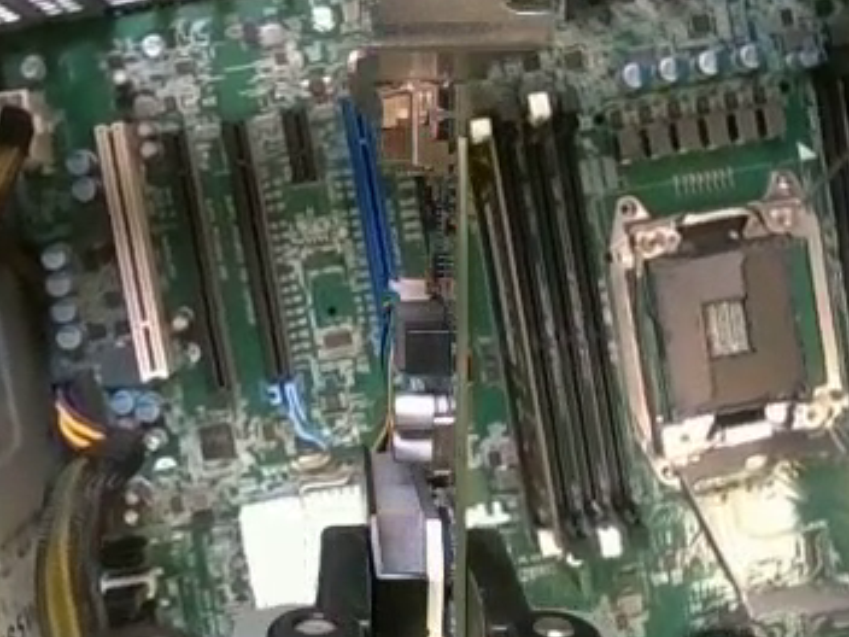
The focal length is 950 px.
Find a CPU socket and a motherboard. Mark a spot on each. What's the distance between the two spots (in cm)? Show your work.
CPU socket: at (719, 295), depth ≈ 32.9 cm
Motherboard: at (732, 392), depth ≈ 33.1 cm
Difference in the image plane ≈ 3.4 cm
Depth difference = 33.1 - 32.9 = 0.2 cm
Distance = √(difference in the image plane² + depth difference²) = √(3.4² + 0.2²) = 3.4 cm
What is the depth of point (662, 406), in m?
0.330
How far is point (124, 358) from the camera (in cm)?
32.2
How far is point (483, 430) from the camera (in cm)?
33.1
